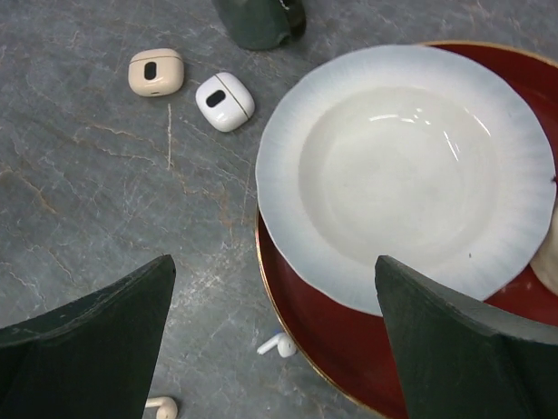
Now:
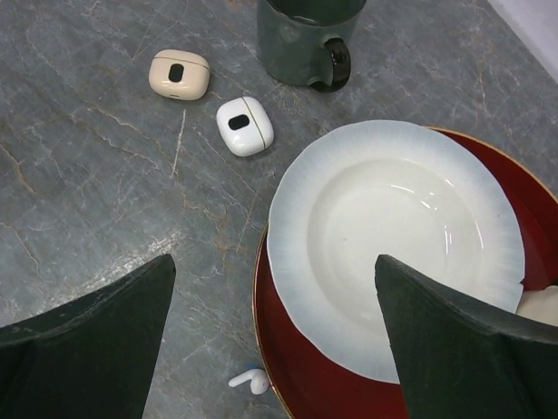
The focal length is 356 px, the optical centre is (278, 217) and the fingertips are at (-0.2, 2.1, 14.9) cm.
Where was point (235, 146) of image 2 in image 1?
[219, 122]
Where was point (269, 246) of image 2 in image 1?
[262, 210]
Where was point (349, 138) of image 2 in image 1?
[323, 80]
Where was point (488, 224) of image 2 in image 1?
[500, 126]
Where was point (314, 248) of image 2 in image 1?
[311, 200]
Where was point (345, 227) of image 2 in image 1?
[341, 172]
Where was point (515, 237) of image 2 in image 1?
[535, 132]
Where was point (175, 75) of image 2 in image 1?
[150, 73]
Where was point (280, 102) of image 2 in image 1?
[257, 69]
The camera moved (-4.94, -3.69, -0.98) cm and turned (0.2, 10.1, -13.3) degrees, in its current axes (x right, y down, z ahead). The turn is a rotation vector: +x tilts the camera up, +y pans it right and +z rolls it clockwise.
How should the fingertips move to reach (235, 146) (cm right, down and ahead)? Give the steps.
In image 1: (219, 122)
Lens distortion: small
Without the rotation = (219, 122) rotated by (-0.2, -10.1, 13.3) degrees = (177, 101)
Shift in x = 177 - 235 = -58 px
Pixels from centre = 177 - 278 = -101 px
Depth = (focal length * move right - pixels from centre * move ahead) / shift = (356 * (-4.94) - (-101) * (-0.98)) / (-58) = (-1758.64 - 98.98) / (-58) = -1857.62 / (-58) = 32.0 cm
Right of the camera = (x - centre x) * depth / focal length = (235 - 278) * 32.0 / 356 = -3.9 cm
Down from the camera = (y - centre y) * depth / focal length = (146 - 217) * 32.0 / 356 = -6.4 cm
Offset = (right, down, depth) - fingertips = (-3.9, -6.4, 32.0) - (-0.2, 2.1, 14.9) = (-3.7, -8.5, 17.1) cm
Would the fingertips close on that exact spot? no
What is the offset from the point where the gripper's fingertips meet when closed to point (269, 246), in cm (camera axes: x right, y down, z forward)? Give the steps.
In image 1: (262, 210)
Lens distortion: small
Without the rotation = (262, 210) rotated by (-0.2, -10.1, 13.3) degrees = (200, 200)
Shift in x = 200 - 269 = -69 px
Pixels from centre = 200 - 278 = -78 px
Depth = (focal length * move right - pixels from centre * move ahead) / shift = (356 * (-4.94) - (-78) * (-0.98)) / (-69) = (-1758.64 - 76.44) / (-69) = -1835.08 / (-69) = 26.6 cm
Right of the camera = (x - centre x) * depth / focal length = (269 - 278) * 26.6 / 356 = -0.7 cm
Down from the camera = (y - centre y) * depth / focal length = (246 - 217) * 26.6 / 356 = 2.2 cm
Offset = (right, down, depth) - fingertips = (-0.7, 2.2, 26.6) - (-0.2, 2.1, 14.9) = (-0.5, 0.1, 11.7) cm
Would the fingertips close on that exact spot? no
